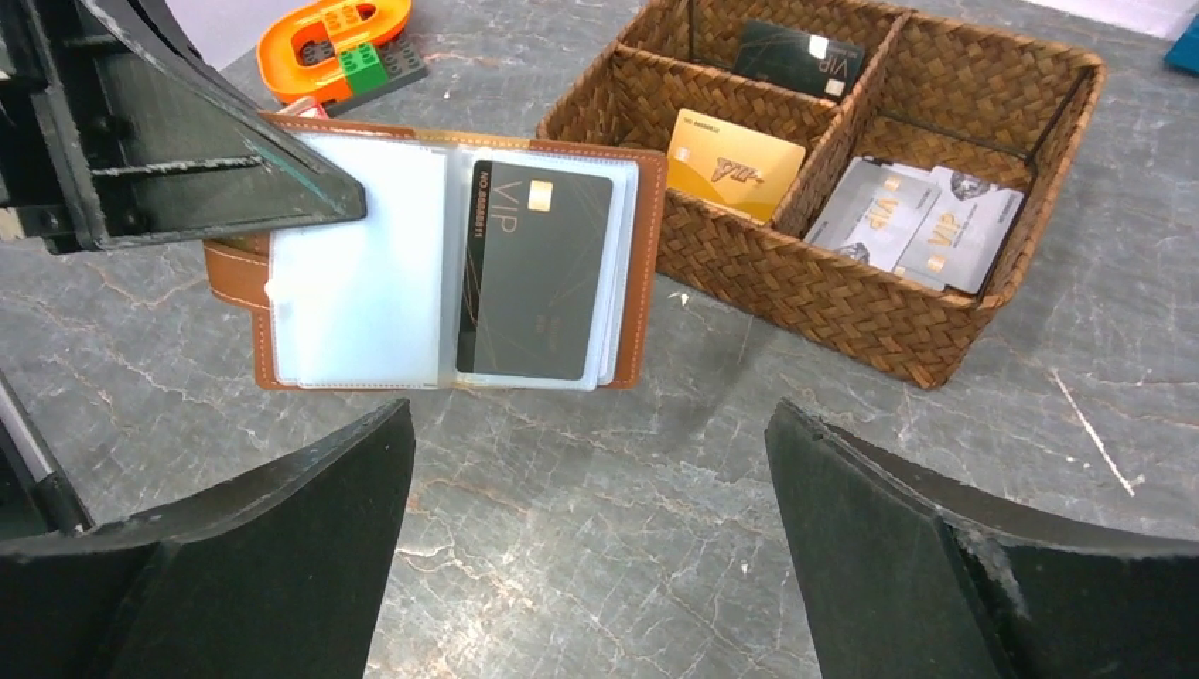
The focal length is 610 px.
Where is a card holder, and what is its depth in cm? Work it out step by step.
Location: (355, 303)
Edges: (205, 245), (650, 286)
Apparent span = √((650 − 205)² + (286 − 245)²) = 447 px
True span ≈ 16.9 cm
Depth = focal length × true span ÷ apparent span = 610 × 16.9 ÷ 447 = 23.1 cm
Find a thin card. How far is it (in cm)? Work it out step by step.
Location: (539, 208)
Edges: (523, 375), (544, 169)
Apparent span = √((544 − 523)² + (375 − 169)²) = 207 px
True span ≈ 8.4 cm
Depth = focal length × true span ÷ apparent span = 610 × 8.4 ÷ 207 = 24.8 cm
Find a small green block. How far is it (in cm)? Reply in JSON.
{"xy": [364, 70], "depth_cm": 49.9}
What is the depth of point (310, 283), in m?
0.221
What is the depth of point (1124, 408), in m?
0.308
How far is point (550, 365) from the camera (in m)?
0.259
